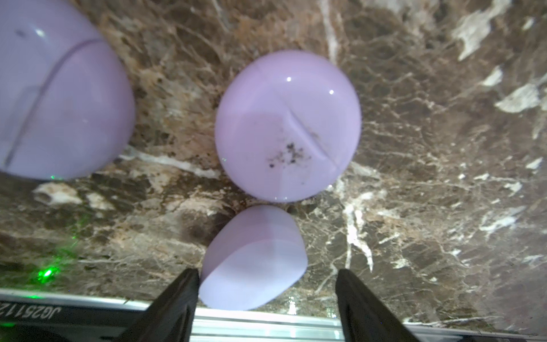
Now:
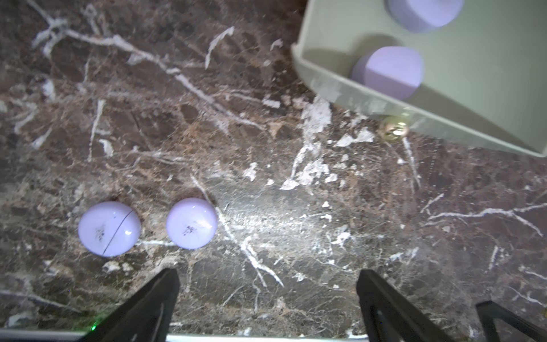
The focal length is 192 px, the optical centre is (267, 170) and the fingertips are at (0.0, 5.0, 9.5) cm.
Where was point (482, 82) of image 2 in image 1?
out of view
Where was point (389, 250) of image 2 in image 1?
[532, 250]
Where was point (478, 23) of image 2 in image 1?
out of view
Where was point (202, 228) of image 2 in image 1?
[326, 157]
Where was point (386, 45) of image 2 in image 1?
out of view
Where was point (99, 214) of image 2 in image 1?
out of view
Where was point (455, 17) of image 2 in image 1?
out of view
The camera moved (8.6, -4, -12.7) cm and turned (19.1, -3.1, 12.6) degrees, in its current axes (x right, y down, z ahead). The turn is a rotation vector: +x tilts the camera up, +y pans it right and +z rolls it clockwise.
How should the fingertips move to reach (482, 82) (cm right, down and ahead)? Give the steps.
Same point in image 1: out of view, so can't triangulate
Depth by eye ≈ 17.5 cm
Right of the camera ≈ 19.8 cm
Down from the camera ≈ -7.6 cm
From the fingertips = (right, down, depth) - fingertips = (19.8, -7.6, 17.5) - (0.0, 5.0, 9.5) = (19.8, -12.6, 8.0) cm
Between the fingers? no
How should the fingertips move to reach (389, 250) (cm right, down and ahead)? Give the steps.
Same point in image 1: (532, 250)
Lens distortion: small
Without the rotation = (532, 250) rotated by (-19.1, 3.1, -12.6) degrees = (639, 267)
Shift in x = 639 - 389 = 250 px
Pixels from centre = 639 - 267 = 372 px
Depth = (focal length · move right - pixels from centre · move ahead) / shift = (192 · 8.6 - 372 · (-12.7)) / 250 = (1651.2 - (-4724.4)) / 250 = 6375.6 / 250 = 25.5 cm
Right of the camera ≈ 16.3 cm
Down from the camera ≈ 10.0 cm
From the fingertips = (right, down, depth) - fingertips = (16.3, 10.0, 25.5) - (0.0, 5.0, 9.5) = (16.3, 5.0, 16.0) cm
Between the fingers? no
